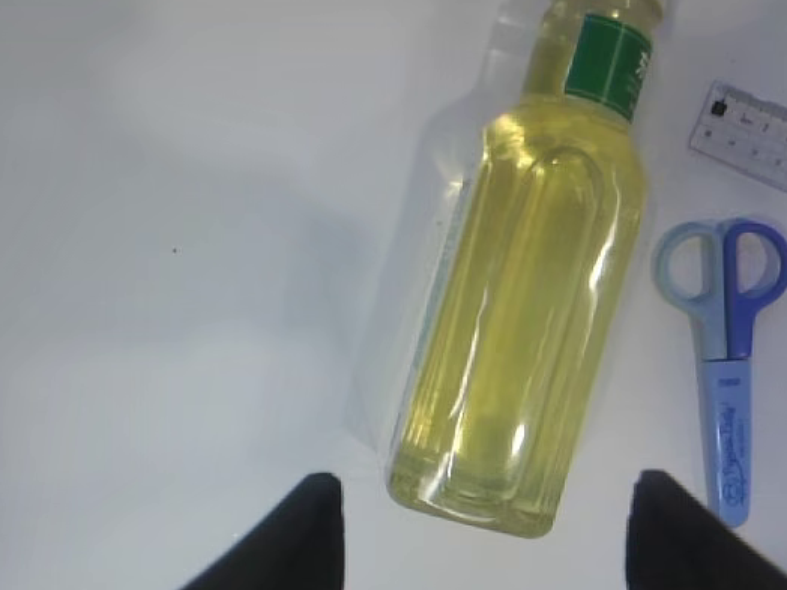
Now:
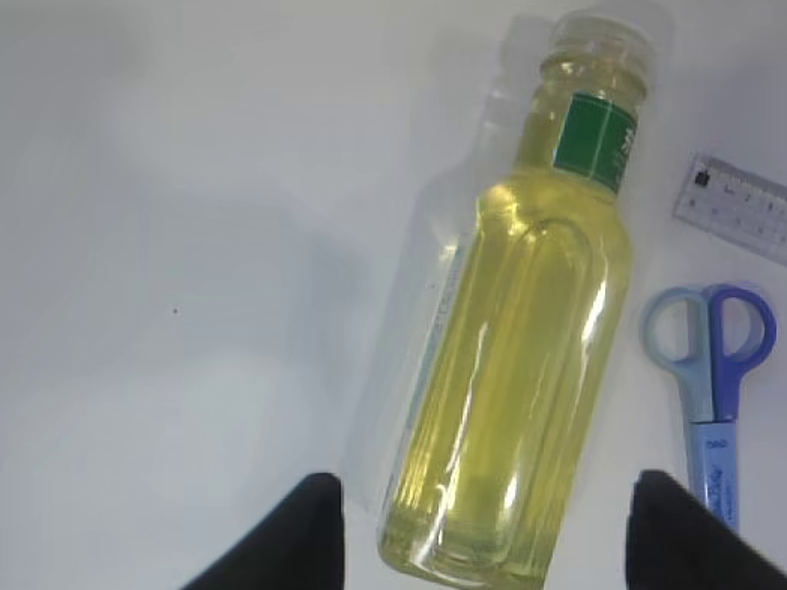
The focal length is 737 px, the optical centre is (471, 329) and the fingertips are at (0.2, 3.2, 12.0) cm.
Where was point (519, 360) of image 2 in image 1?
[528, 296]
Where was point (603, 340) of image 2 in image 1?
[614, 274]
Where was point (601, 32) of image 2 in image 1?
out of view
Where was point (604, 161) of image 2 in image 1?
[617, 86]
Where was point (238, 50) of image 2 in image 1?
out of view
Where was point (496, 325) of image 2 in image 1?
[504, 260]
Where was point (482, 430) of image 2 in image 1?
[490, 369]
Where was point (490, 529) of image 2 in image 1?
[499, 467]
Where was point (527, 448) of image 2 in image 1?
[536, 387]
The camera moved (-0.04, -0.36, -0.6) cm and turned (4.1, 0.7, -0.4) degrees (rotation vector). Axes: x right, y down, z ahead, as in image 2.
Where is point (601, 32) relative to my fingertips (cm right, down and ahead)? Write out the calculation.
Same point in image 1: out of view, so can't triangulate
Depth ≈ 26.1 cm
Right of the camera ≈ 4.5 cm
Down from the camera ≈ -10.4 cm
Offset = (right, down, depth) − fingertips = (4.5, -10.4, 26.1) − (0.2, 3.2, 12.0) = (4.3, -13.6, 14.1) cm
Is that point where the fingertips would close? no
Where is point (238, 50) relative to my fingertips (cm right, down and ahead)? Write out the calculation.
Same point in image 1: out of view, so can't triangulate
Depth ≈ 29.6 cm
Right of the camera = (x − centre x) × depth ÷ focal length = (238 − 471) × 29.6 ÷ 737 = -9.4 cm
Down from the camera = (y − centre y) × depth ÷ focal length = (50 − 329) × 29.6 ÷ 737 = -11.2 cm
Offset = (right, down, depth) − fingertips = (-9.4, -11.2, 29.6) − (0.2, 3.2, 12.0) = (-9.6, -14.4, 17.6) cm
Is that point where the fingertips would close? no
